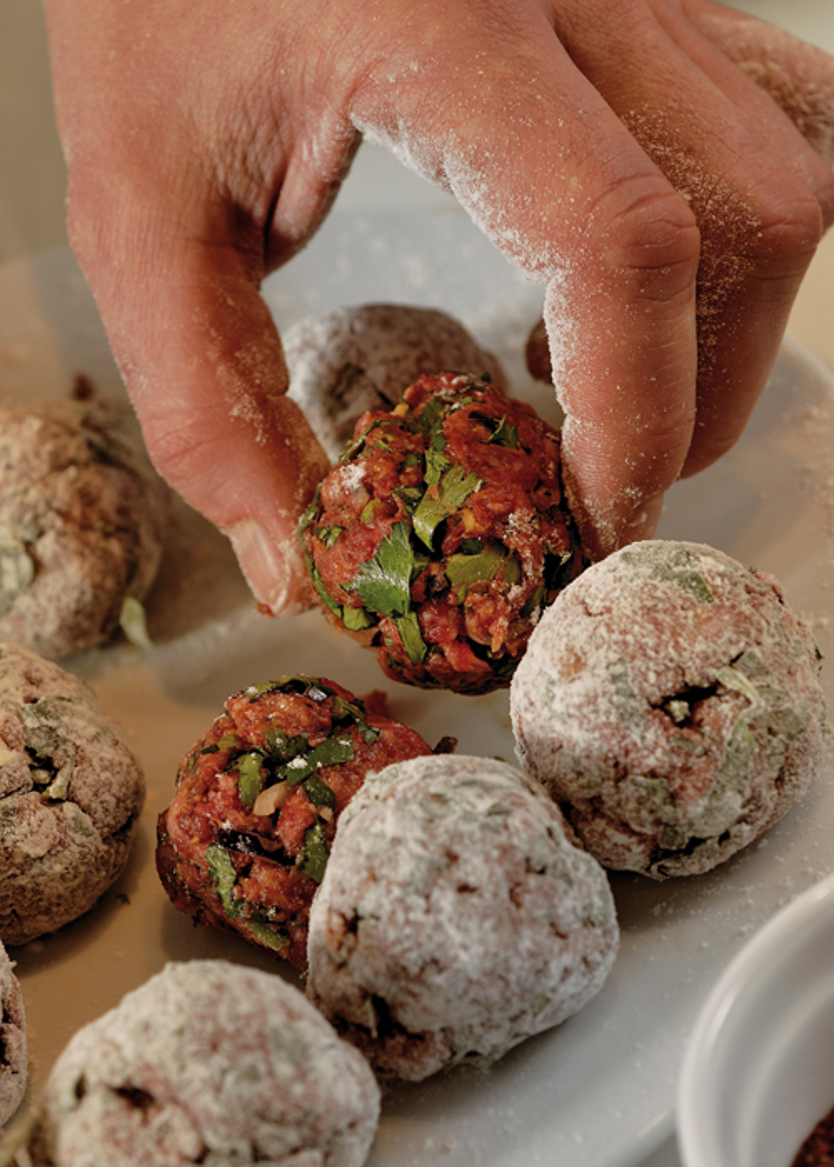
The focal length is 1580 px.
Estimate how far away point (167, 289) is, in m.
0.265
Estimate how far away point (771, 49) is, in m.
0.297
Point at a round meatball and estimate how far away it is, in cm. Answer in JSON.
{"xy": [671, 707], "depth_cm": 21.1}
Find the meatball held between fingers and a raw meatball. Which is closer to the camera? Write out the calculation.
Meatball held between fingers: at (444, 534), depth ≈ 23.7 cm
Raw meatball: at (205, 1081), depth ≈ 18.1 cm
Compare the depths: 18.1 < 23.7
Closer to the camera: raw meatball
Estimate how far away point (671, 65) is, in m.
0.255
